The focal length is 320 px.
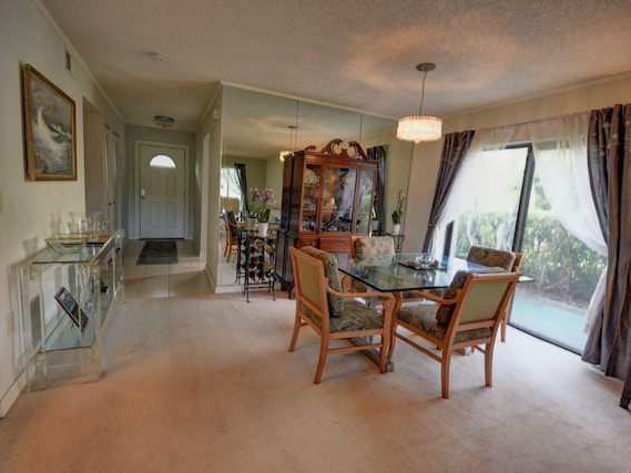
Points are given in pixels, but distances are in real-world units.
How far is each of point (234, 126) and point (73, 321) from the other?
2541 millimetres

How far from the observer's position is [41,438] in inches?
60.9

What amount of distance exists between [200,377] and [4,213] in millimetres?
1519

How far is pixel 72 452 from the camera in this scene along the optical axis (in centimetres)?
148

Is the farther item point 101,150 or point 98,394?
point 101,150

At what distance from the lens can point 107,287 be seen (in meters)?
3.06

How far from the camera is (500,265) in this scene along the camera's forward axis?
118 inches

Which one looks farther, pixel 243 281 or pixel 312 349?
pixel 243 281

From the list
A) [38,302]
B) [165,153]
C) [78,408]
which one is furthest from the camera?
[165,153]

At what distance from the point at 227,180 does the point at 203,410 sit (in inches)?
105

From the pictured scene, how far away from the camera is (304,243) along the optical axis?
3.85 metres

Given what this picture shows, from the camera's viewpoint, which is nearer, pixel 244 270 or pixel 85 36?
pixel 85 36

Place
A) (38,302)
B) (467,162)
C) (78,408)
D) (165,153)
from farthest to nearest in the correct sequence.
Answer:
(165,153) → (467,162) → (38,302) → (78,408)

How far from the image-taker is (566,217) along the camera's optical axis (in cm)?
305

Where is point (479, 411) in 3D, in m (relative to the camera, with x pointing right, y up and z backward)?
(1.04, -1.12, -2.08)

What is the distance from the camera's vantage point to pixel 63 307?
2.11 metres

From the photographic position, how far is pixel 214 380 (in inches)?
84.8

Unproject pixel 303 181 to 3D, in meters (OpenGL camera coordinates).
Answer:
(-0.15, 0.66, -3.79)

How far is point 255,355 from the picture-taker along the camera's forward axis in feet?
8.27

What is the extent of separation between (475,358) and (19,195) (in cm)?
355

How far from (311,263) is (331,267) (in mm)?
143

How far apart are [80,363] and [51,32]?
2448mm

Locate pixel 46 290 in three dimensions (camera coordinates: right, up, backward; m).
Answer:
(-2.03, -0.41, -2.32)
